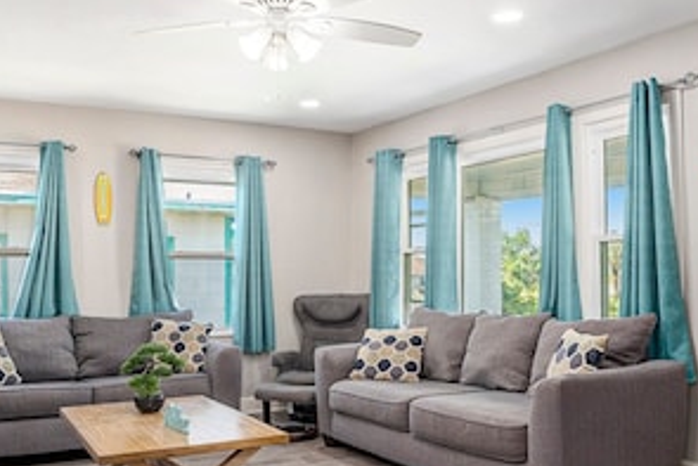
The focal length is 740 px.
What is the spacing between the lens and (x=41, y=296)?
5430mm

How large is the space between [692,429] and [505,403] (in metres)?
1.01

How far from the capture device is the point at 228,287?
21.0 feet

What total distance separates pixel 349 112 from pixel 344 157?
2.91ft

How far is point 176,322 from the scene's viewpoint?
18.0 ft

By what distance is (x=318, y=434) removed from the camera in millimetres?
5265

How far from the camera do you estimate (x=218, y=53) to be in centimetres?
451

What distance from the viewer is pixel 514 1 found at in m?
3.69

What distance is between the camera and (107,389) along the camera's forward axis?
4.74 metres

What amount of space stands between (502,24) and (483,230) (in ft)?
6.27

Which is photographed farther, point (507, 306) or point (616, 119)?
point (507, 306)

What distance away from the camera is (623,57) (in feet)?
14.4

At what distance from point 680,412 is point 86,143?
4.57m

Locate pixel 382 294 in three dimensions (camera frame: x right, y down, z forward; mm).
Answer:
(273, 521, 6171)

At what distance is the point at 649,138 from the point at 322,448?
2.81 m

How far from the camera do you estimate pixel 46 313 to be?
5.43 meters

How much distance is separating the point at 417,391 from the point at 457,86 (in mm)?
2221

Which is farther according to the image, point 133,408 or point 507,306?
point 507,306

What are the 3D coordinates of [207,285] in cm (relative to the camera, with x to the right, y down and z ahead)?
(-121, 45, 633)

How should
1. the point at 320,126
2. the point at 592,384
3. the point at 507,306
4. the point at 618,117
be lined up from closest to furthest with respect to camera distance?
the point at 592,384, the point at 618,117, the point at 507,306, the point at 320,126

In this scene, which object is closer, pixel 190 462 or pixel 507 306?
pixel 190 462

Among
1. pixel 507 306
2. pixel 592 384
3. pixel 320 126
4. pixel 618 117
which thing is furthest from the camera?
pixel 320 126

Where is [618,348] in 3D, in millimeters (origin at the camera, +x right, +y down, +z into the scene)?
(1401, 607, 3833)
